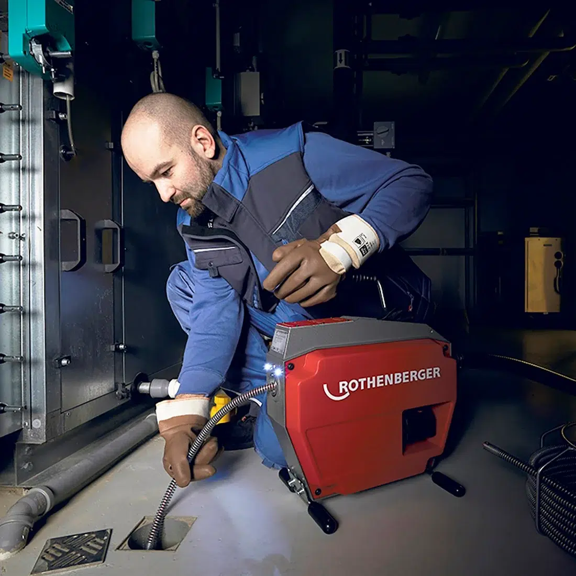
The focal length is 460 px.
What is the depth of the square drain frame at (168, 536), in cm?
107.0
